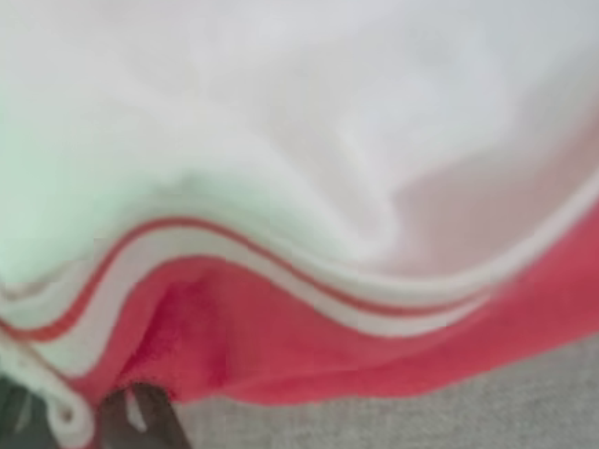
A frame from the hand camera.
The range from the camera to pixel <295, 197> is 4 in.
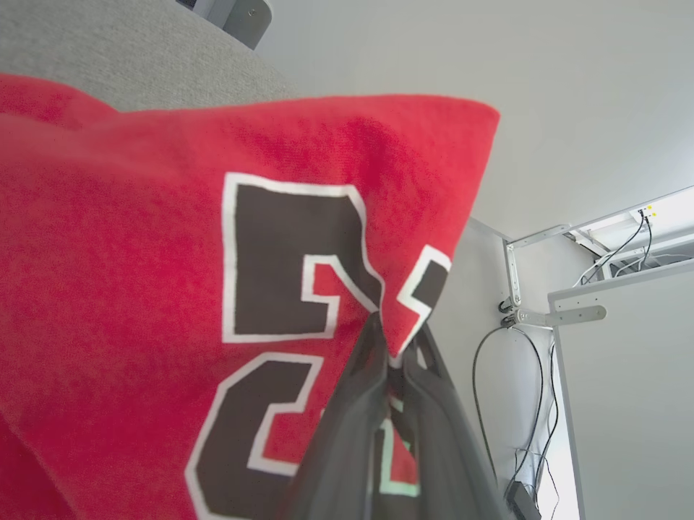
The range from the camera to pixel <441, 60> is 19 in.
